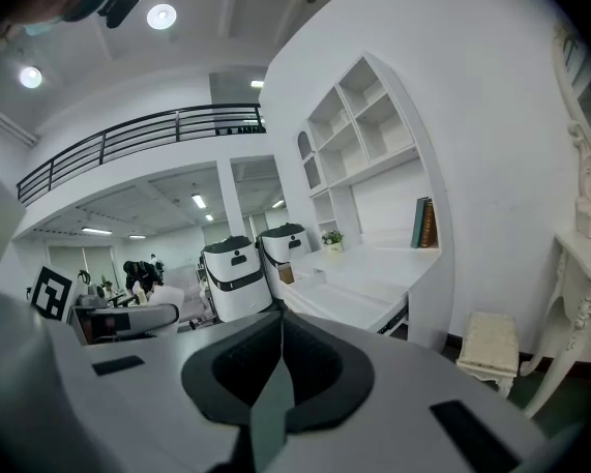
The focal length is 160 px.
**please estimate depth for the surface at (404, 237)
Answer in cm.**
96 centimeters

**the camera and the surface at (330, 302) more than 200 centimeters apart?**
No

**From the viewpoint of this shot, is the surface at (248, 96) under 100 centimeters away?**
No

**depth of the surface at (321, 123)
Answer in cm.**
122 centimeters

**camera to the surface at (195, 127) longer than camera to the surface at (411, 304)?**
Yes

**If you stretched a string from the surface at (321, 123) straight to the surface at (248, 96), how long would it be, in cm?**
294 centimeters

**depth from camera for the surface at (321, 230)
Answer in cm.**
145 centimeters

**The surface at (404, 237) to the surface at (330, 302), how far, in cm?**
69 centimeters

